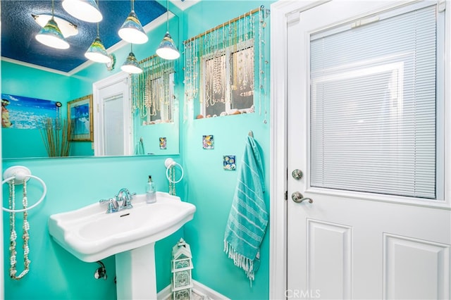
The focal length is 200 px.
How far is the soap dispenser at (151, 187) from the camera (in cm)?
140.0
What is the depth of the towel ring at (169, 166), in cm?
157.5
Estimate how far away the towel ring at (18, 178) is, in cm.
90.6
